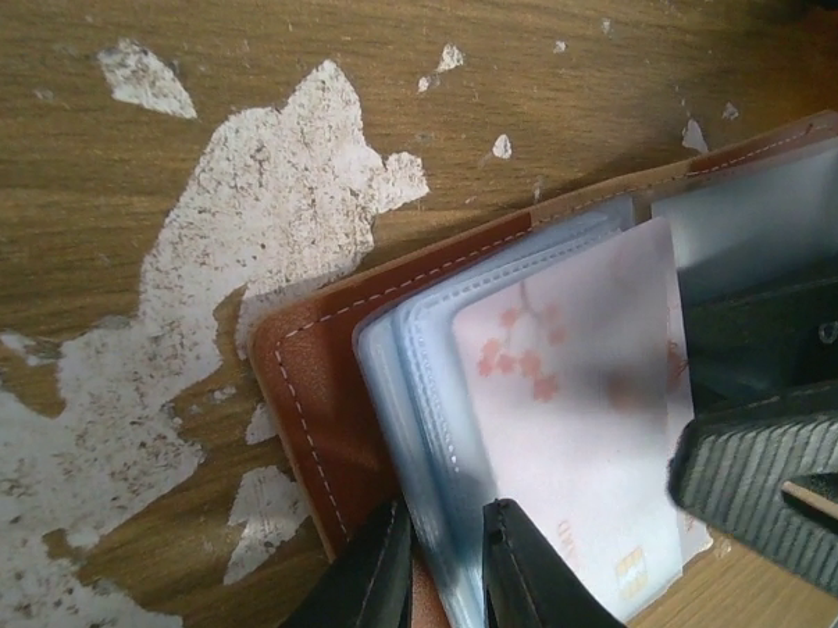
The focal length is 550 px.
Must the end effector translate rightward to align with the pale pinkish-white card @ <573, 354>? Return a boolean. Answer: true
Does the end effector have to travel left to line up with the leather cover @ <300, 350>? Return a boolean. Answer: true
How much do I need to move up or down, in my own frame, to center the gripper on the leather cover @ <300, 350>? Answer: 3.5 centimeters up
What's the approach distance from the fingertips to the pale pinkish-white card @ <573, 354>? Answer: 2.0 centimeters
Up or down relative to the camera picture to get the arm pointing at the pale pinkish-white card @ <573, 354>? Answer: up
